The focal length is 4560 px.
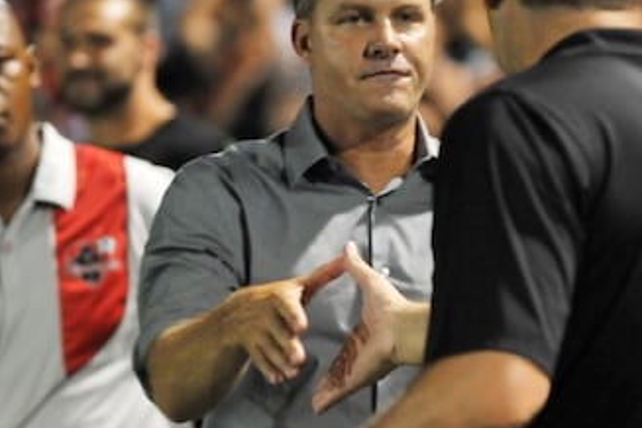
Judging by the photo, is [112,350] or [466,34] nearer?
[112,350]

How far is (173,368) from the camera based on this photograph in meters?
8.63

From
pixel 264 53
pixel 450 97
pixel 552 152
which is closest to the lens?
pixel 552 152

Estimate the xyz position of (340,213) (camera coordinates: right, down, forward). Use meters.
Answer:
(0.04, 0.00, 9.34)

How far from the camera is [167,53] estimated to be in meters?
22.4

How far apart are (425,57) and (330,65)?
198 mm

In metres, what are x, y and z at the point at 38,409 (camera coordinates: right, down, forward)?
(-0.70, 0.48, 11.28)

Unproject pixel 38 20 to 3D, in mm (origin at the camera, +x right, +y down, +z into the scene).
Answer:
(-1941, -1328, 31294)

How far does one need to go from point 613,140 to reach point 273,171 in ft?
8.47

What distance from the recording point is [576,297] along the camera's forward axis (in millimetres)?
6955

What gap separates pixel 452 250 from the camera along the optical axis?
6.82 meters

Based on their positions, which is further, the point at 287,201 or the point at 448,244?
the point at 287,201

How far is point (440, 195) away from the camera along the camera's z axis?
6.94m

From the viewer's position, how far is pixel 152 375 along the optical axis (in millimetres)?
8793

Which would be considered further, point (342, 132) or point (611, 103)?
point (342, 132)

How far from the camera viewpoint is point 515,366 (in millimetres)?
6595

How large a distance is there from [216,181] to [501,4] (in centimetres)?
206

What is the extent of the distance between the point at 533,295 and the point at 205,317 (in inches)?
74.8

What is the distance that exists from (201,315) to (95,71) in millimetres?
6916

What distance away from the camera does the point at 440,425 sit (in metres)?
6.55

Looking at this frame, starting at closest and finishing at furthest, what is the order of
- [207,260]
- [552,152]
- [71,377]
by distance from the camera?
[552,152]
[207,260]
[71,377]

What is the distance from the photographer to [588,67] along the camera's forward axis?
23.3ft

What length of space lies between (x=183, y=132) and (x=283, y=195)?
5954 millimetres
